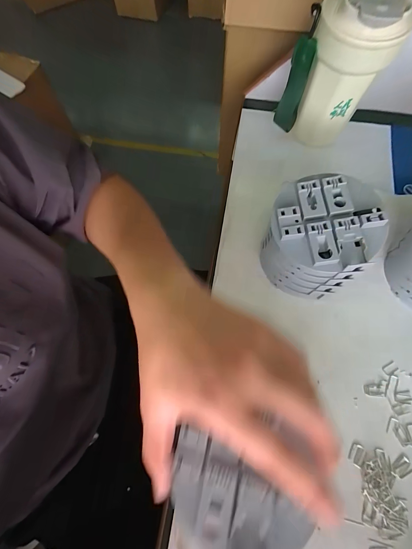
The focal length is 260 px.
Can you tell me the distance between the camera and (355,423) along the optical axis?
25.8cm

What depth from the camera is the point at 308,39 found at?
266 millimetres

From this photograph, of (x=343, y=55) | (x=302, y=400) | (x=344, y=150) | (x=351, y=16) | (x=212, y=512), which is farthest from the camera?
(x=344, y=150)

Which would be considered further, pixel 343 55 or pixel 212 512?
pixel 343 55

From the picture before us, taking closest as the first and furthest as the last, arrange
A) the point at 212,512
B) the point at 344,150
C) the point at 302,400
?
the point at 302,400
the point at 212,512
the point at 344,150

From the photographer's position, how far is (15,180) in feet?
0.711

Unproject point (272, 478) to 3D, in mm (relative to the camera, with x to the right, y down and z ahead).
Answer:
(36, 110, 144)

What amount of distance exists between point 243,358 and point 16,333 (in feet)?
0.605

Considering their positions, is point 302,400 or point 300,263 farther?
point 300,263

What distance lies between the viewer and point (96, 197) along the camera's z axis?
0.302 metres

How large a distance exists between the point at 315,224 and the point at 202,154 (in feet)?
4.252

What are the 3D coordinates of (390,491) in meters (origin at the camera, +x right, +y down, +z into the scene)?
(0.164, 0.192, 0.236)

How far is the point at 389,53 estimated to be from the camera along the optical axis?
254 millimetres

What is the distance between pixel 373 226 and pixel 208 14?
7.232 feet

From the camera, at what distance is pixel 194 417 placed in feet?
0.548

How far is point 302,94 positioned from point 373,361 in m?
0.318

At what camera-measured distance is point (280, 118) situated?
34.5 centimetres

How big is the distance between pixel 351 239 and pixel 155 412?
0.712 ft

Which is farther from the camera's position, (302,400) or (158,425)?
(158,425)

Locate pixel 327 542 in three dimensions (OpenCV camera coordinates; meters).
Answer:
(0.104, 0.229, 0.229)

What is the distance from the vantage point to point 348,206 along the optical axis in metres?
0.245

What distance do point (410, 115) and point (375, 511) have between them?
499mm

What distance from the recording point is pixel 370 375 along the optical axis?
27.1 cm
